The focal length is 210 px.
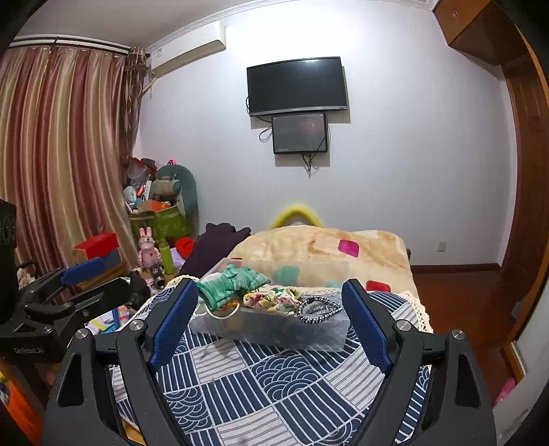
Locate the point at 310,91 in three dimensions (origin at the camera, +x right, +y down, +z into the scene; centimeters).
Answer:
(28.9, -95.4, 125.0)

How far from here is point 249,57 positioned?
1.317 m

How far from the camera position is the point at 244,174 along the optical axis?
1.663 metres

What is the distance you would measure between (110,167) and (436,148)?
8.777 feet

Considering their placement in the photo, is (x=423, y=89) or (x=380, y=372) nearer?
(x=380, y=372)

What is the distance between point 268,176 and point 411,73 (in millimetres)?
1460

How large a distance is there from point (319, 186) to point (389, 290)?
43.06 inches

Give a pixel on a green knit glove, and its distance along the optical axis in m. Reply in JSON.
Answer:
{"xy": [230, 283], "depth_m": 0.286}

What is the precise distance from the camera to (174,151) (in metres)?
1.778

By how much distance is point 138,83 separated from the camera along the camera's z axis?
1.527 meters

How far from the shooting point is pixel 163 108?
1.668m

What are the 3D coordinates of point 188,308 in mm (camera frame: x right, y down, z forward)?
(-41, 41, 97)

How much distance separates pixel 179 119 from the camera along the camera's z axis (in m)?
1.662

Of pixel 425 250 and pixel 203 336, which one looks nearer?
pixel 203 336

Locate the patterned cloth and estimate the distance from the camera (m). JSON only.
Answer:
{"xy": [291, 387], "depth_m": 0.204}

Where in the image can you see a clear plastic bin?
(274, 329)

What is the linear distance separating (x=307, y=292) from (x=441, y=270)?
175.2 cm

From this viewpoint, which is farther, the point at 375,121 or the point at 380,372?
the point at 375,121

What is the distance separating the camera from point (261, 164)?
1.598m

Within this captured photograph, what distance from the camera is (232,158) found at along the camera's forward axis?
5.403ft

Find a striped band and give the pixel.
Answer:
[319,308]
